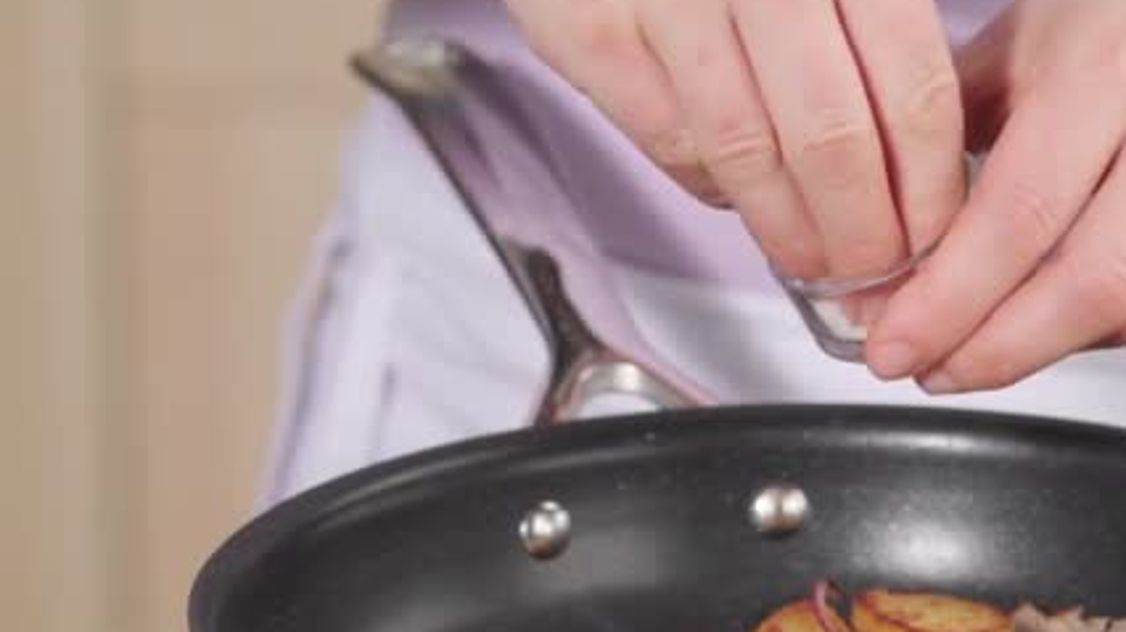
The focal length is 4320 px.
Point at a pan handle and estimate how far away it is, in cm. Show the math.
Position in the image: (482, 178)
Endpoints: (408, 38), (662, 408)
Size in the image = sqrt((662 - 408)**2 + (408 - 38)**2) = 449 px
Real size ~ 12.0 cm
Depth = focal length * real size / size in the image = 4320 * 12.0 / 449 = 115.5 cm
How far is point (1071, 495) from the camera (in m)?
1.04
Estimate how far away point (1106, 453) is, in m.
1.04
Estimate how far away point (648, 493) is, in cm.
105.6
